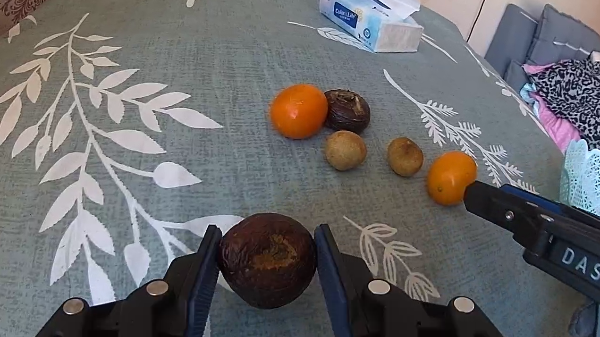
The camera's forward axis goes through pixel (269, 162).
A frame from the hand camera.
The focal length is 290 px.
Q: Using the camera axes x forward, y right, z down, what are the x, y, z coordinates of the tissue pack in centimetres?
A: (28.7, 12.8, -15.7)
